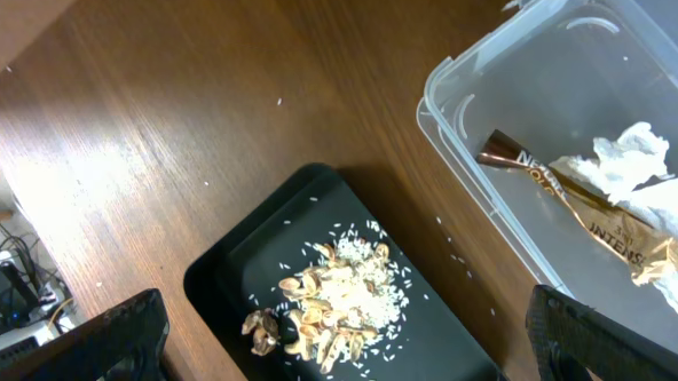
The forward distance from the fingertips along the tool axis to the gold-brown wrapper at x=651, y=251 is 15 centimeters.
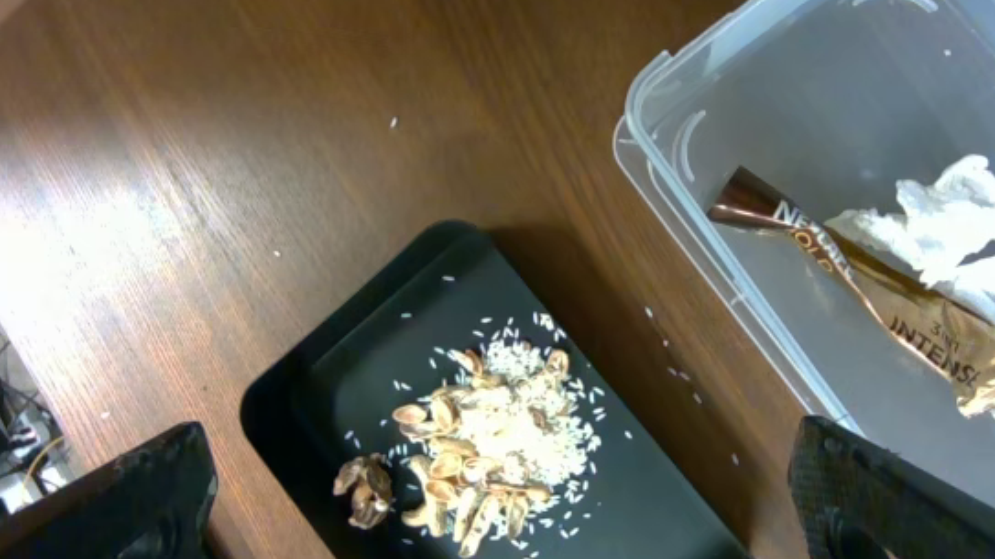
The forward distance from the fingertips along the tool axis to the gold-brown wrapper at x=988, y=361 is 15 centimeters.
